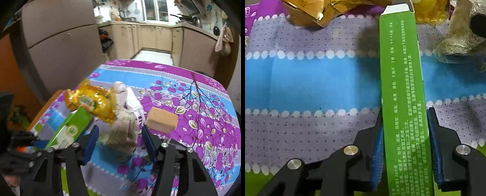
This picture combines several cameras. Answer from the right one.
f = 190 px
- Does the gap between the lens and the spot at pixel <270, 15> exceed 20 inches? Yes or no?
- No.
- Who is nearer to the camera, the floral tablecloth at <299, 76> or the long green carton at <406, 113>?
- The long green carton.
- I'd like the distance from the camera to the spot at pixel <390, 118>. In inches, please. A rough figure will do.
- 4 inches.
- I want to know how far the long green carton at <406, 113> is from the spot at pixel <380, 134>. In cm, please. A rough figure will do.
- 2 centimetres.
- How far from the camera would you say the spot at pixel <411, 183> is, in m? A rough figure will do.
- 0.09 metres.
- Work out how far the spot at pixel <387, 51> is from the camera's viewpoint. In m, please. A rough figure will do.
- 0.11 metres.
